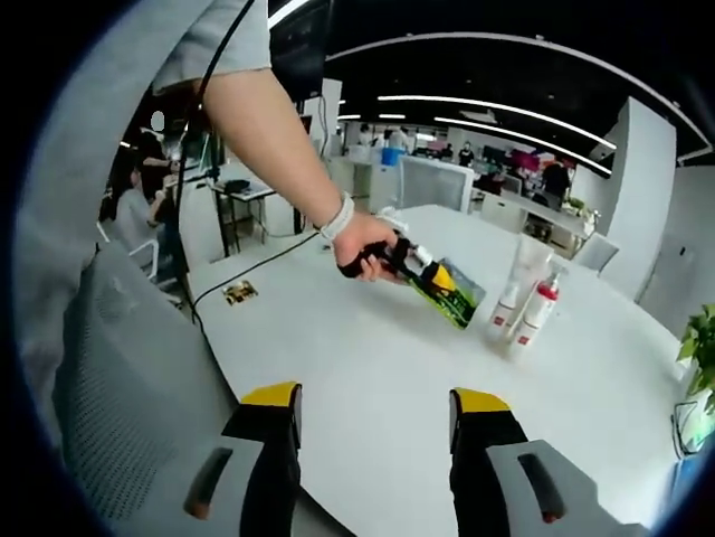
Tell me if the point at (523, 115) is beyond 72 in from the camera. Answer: yes
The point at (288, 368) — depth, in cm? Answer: Roughly 28.9 cm from the viewpoint.
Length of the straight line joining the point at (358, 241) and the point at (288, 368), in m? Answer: 0.205 m
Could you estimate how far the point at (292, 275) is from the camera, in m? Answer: That's 0.476 m.
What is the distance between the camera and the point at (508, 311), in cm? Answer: Approximately 31.9 cm.
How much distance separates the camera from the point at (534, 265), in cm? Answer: Estimated at 29.8 cm.
